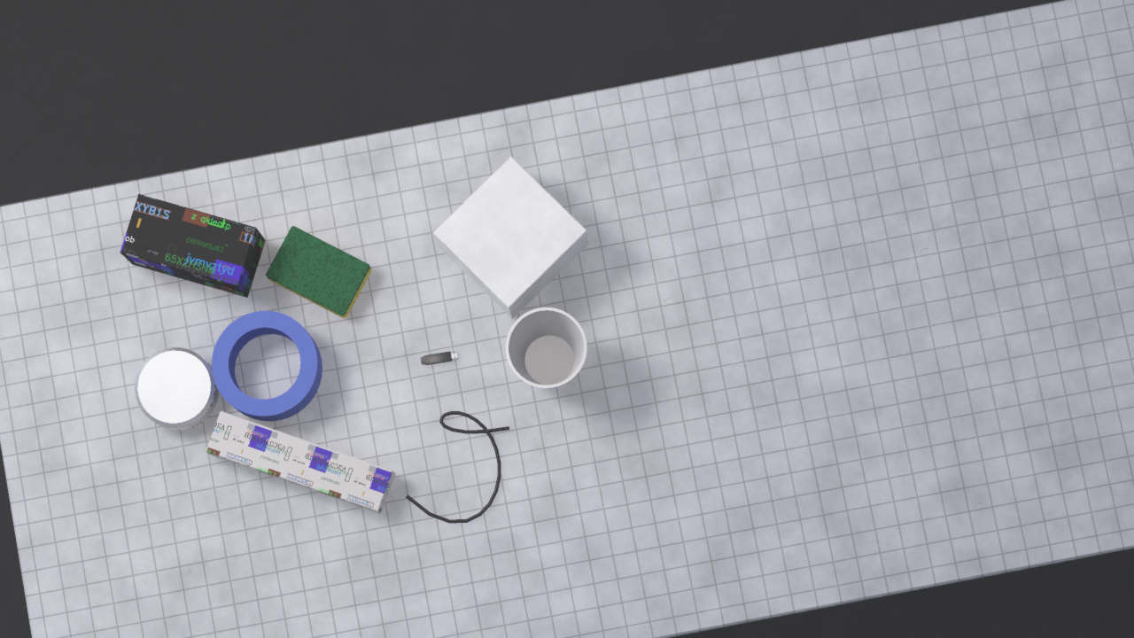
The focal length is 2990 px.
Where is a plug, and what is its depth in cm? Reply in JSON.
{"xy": [438, 358], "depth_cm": 317.0}
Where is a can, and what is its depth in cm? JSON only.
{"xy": [176, 388], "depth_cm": 314.4}
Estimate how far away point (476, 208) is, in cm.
311.5
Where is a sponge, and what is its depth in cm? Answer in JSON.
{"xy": [319, 272], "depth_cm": 316.7}
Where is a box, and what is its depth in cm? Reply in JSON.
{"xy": [192, 245], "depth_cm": 312.2}
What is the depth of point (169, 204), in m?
3.129
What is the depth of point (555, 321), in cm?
311.4
